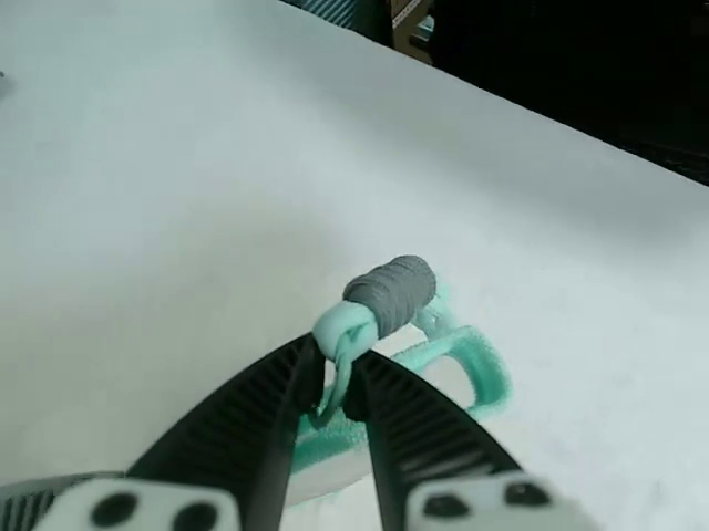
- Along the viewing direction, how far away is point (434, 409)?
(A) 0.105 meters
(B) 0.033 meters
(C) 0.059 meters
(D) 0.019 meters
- A
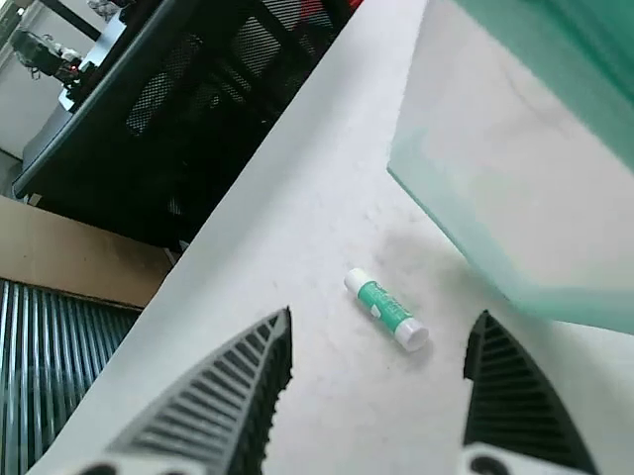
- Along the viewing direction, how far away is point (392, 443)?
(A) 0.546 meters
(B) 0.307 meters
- B
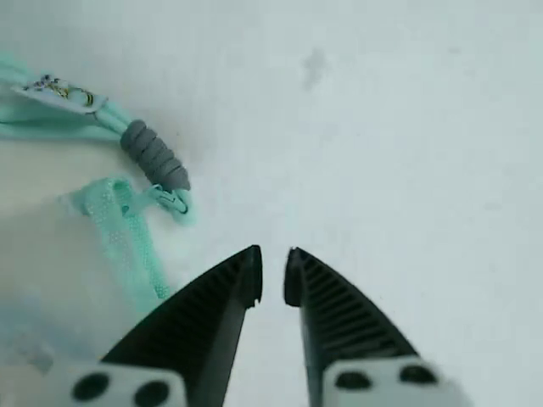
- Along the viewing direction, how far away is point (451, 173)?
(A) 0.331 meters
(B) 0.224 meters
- B
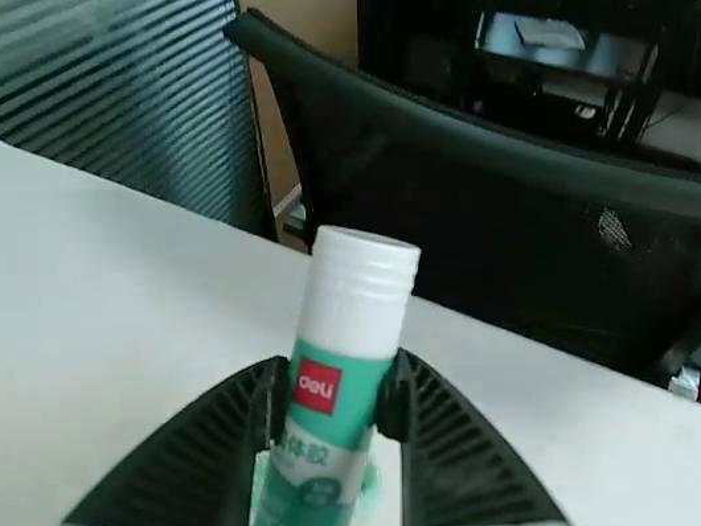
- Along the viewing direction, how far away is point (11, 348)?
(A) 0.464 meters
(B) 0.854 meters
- A
